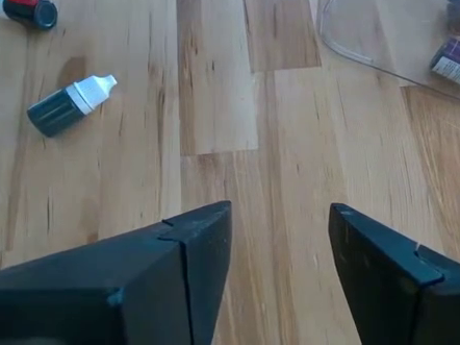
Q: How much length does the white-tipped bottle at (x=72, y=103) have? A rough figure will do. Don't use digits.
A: Five centimetres
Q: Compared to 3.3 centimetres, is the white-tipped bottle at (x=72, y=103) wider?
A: No
